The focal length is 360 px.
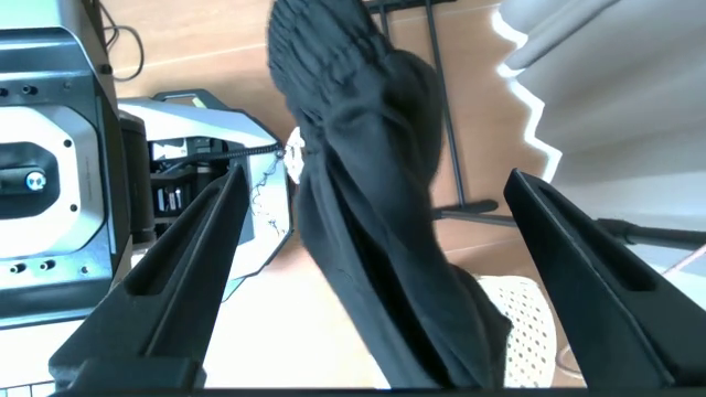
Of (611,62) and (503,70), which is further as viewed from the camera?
(503,70)

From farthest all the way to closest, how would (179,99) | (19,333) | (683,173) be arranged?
(179,99), (683,173), (19,333)

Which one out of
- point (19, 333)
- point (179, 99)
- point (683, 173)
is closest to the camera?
point (19, 333)

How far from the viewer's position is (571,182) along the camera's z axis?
1.18 metres

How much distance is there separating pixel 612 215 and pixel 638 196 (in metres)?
0.13

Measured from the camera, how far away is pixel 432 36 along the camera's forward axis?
1248 mm

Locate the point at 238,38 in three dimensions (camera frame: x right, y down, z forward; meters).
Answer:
(-0.390, -0.555, 1.205)

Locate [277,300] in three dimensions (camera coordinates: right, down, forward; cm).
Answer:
(-26.0, 35.6, 123.0)

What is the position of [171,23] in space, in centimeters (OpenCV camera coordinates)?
(-62.1, -60.4, 119.7)

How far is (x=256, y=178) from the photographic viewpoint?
3.197 ft

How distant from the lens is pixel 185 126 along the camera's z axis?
97.2 cm

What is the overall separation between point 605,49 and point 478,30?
45.7 centimetres

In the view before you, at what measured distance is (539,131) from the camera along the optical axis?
1272mm

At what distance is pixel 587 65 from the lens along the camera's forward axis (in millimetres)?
991

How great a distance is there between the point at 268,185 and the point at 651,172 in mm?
979

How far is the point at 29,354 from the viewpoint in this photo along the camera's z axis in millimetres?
318

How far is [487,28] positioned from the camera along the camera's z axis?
126.1 cm

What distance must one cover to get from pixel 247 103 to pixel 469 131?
785 millimetres

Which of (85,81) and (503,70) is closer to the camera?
(85,81)

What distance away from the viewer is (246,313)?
4.015 ft

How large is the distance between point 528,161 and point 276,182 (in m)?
0.90

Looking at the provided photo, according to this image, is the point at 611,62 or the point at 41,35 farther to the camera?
the point at 611,62

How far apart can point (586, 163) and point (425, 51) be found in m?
0.65
